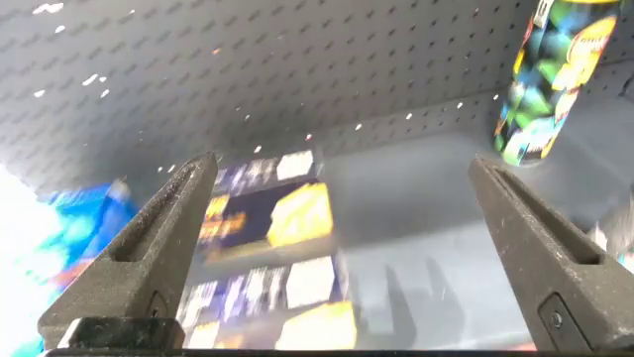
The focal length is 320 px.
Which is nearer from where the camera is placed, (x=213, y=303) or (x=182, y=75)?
(x=213, y=303)

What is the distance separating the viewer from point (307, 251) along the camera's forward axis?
0.378 m

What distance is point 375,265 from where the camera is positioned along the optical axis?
14.02 inches

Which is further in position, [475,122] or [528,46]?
[475,122]

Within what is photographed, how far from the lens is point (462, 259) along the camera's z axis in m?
0.346

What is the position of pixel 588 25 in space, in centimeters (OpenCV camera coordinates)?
(26.9, -15.6, 32.0)

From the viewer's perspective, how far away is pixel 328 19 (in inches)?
13.35

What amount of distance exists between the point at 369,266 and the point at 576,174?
0.280 metres

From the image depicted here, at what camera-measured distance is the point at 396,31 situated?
1.172 ft

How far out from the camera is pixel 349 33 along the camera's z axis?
13.87 inches

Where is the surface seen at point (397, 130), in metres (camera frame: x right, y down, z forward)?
(0.115, -0.075, 0.465)

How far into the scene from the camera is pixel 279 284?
0.798ft

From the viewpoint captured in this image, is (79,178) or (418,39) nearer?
(418,39)

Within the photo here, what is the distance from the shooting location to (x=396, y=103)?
0.429m

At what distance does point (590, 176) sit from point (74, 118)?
0.626m

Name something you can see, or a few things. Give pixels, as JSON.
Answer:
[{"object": "boxes", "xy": [272, 214]}]

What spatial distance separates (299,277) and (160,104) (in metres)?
0.280

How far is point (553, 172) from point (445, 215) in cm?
15.2
